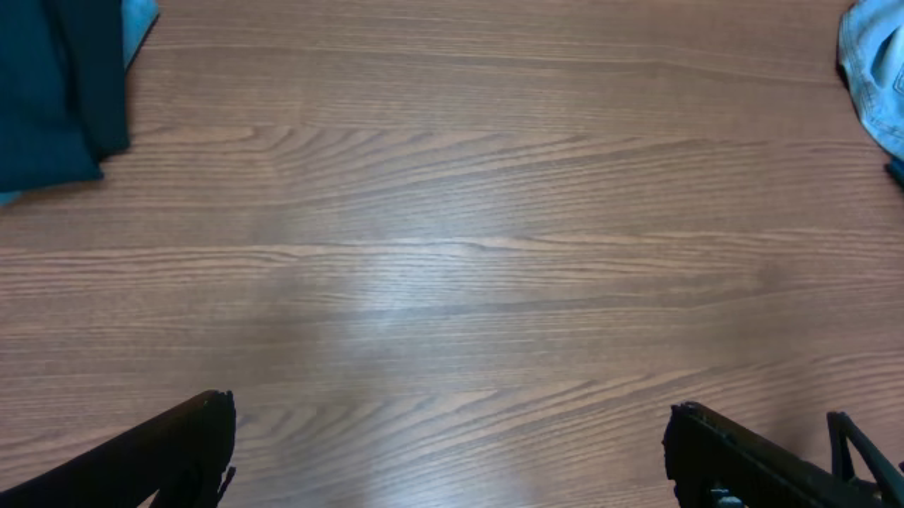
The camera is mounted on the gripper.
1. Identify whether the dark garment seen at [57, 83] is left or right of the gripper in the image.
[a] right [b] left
b
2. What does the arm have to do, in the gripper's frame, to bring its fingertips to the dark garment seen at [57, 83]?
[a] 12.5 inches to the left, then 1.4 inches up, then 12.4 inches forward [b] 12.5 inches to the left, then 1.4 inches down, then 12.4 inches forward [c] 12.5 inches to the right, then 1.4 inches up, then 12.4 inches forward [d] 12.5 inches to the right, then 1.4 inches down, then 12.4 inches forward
a
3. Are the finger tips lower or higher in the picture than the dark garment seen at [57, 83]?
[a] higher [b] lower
b
